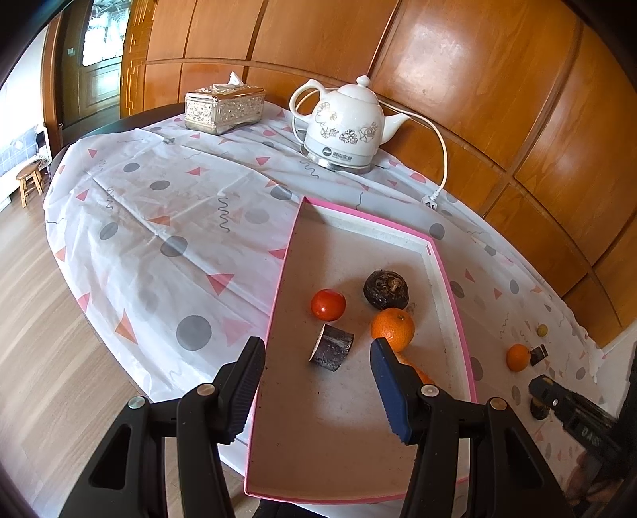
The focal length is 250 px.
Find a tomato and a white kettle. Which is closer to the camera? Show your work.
Tomato: at (328, 303), depth ≈ 20.3 cm
White kettle: at (348, 124), depth ≈ 36.8 cm
Comparison: 20.3 < 36.8
Answer: tomato
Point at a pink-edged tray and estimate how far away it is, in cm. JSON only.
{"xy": [323, 443], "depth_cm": 14.8}
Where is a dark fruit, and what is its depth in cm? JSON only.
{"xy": [385, 290], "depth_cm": 22.9}
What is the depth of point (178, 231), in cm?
23.7
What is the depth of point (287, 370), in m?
0.177
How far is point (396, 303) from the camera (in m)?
0.228
